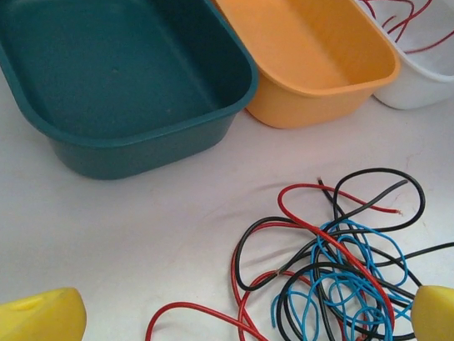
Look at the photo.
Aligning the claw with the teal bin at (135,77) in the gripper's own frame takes 10.0 centimeters to the left and 2.9 centimeters up.
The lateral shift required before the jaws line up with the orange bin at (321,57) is 9.1 centimeters to the right.
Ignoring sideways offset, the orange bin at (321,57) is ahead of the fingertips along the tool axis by 34.5 centimeters.
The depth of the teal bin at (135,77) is 29.6 centimeters.
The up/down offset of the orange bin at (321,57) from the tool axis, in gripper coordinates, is 3.8 centimeters up.
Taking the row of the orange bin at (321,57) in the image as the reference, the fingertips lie below it.
